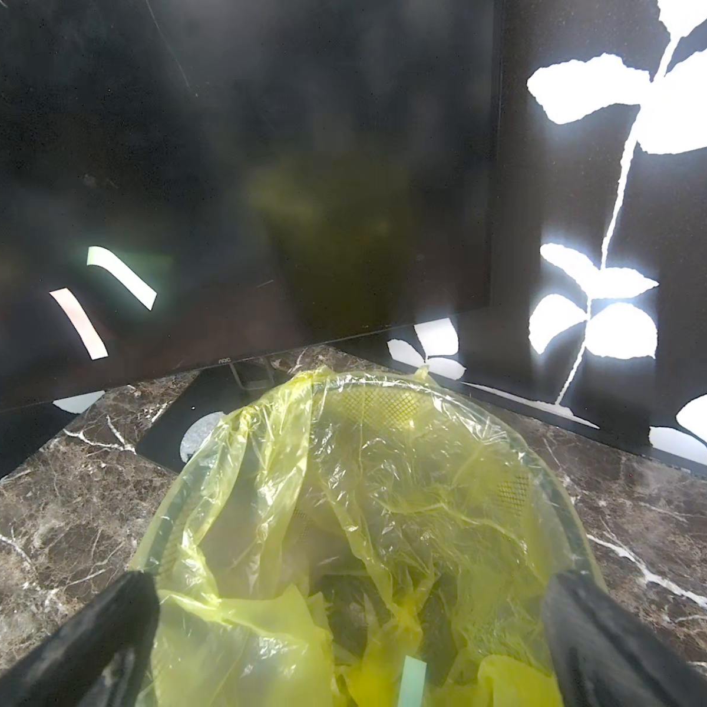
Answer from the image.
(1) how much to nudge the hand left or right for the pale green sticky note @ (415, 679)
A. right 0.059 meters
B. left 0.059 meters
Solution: A
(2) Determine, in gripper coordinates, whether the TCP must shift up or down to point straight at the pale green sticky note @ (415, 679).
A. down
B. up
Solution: A
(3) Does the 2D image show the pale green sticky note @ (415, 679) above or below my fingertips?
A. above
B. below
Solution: B
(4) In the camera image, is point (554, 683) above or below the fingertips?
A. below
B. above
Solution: A
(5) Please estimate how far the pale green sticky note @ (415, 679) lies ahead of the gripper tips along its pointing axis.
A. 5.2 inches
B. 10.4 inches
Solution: A
